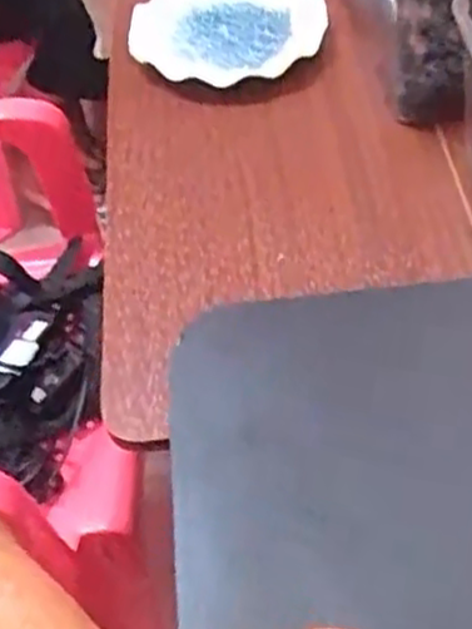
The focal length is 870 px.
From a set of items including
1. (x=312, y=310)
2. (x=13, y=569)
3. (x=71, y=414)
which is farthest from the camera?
(x=71, y=414)

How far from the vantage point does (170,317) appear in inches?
25.33

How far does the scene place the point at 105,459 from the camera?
864mm

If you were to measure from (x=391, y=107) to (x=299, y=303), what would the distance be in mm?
478

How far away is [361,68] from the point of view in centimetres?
79.8

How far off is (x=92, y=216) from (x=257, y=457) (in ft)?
1.95

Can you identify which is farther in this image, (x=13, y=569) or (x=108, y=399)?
(x=108, y=399)

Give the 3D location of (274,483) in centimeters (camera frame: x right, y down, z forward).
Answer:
(1.8, 8.0, 41.0)

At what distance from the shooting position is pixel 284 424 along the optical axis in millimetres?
391

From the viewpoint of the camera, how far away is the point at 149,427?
1.885ft

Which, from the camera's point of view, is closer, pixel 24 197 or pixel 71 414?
pixel 71 414

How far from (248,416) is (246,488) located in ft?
0.14

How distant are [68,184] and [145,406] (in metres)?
0.40

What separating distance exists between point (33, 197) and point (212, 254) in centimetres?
89.3

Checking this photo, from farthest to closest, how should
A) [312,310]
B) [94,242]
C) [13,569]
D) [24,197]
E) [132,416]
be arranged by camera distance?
[24,197]
[94,242]
[132,416]
[312,310]
[13,569]

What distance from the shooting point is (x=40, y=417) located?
0.86m

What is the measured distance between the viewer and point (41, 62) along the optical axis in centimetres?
139.1

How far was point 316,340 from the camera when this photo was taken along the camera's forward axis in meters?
0.36

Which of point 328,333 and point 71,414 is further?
point 71,414

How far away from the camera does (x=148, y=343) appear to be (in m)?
0.63

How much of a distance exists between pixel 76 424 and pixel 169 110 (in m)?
0.32

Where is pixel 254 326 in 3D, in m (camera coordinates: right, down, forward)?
(0.008, 0.005, 0.364)

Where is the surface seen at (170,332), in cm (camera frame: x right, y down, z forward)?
(-4.8, 1.3, 64.0)
